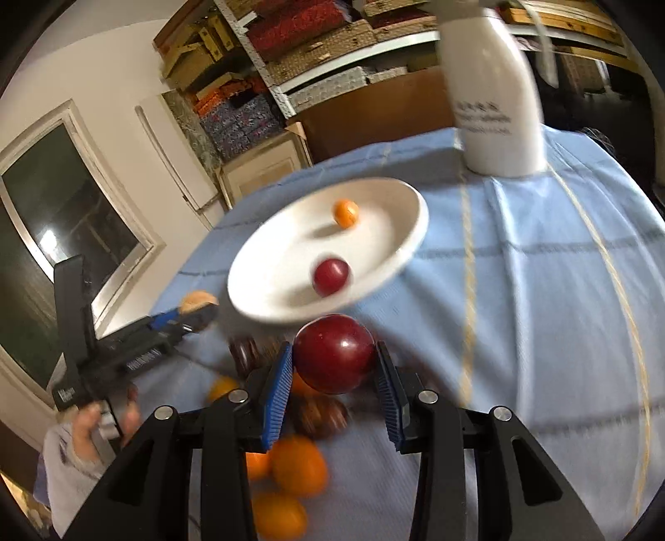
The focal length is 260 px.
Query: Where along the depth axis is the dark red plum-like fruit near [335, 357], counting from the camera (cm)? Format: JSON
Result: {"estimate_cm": 11.1}
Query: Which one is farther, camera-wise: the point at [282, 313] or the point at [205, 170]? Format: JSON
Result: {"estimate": "point at [205, 170]"}
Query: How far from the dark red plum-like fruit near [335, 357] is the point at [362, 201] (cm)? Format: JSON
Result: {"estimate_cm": 28.8}
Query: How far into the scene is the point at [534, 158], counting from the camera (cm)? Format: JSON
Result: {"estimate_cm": 23.7}
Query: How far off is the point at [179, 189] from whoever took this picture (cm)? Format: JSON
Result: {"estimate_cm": 122.0}
